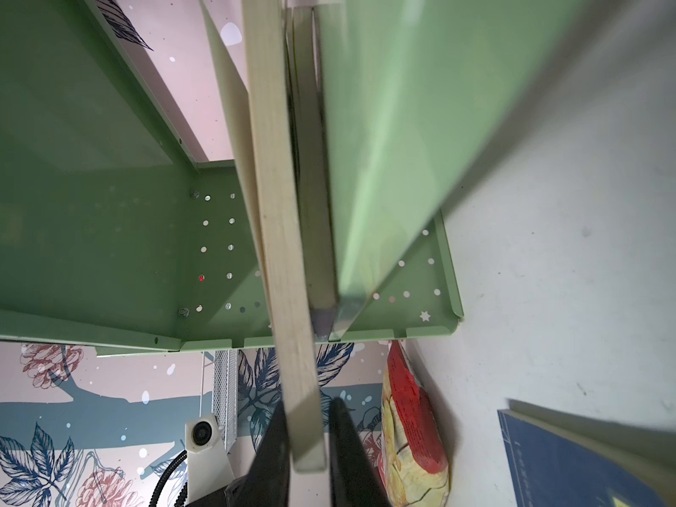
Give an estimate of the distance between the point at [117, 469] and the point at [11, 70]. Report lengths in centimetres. I get 75.3 centimeters.
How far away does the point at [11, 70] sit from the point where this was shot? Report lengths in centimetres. The depth is 12.1 centimeters.
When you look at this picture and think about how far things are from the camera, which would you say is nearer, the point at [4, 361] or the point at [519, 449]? Pretty sure it's the point at [519, 449].
